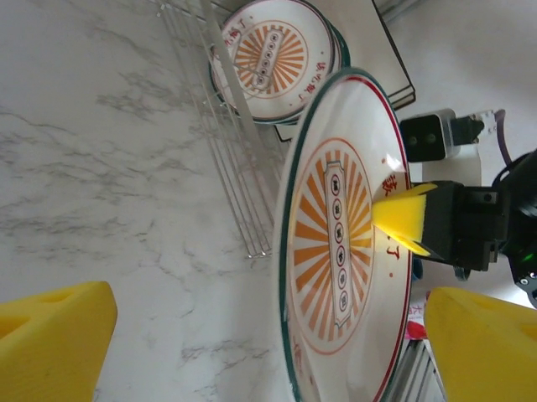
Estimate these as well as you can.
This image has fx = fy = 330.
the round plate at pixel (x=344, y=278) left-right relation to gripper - right
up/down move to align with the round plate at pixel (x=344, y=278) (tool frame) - down by 2.7 inches
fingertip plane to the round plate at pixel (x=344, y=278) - 3.3 inches
